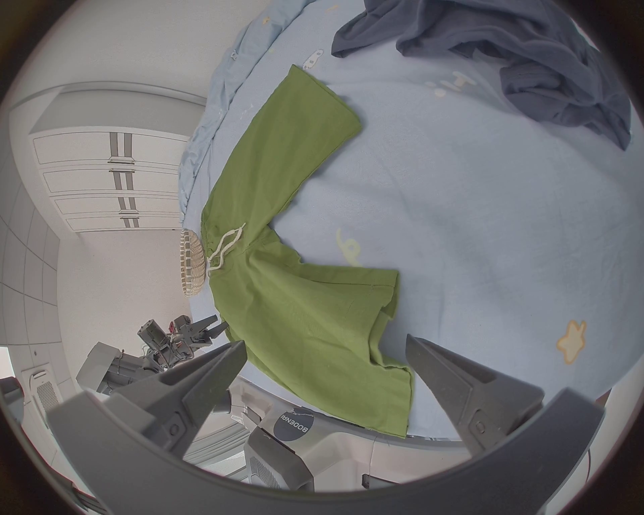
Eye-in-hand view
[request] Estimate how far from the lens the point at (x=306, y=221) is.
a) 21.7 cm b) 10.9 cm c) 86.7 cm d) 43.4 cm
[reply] a
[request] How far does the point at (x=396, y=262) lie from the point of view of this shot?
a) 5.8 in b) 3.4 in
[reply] a
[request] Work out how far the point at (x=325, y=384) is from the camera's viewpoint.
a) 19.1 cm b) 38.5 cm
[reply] a
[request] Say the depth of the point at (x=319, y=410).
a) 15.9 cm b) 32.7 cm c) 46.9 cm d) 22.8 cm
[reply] d
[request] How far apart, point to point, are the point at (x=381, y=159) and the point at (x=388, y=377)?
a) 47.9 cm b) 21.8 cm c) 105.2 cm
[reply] b
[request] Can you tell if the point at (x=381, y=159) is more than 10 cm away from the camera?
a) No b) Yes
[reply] b
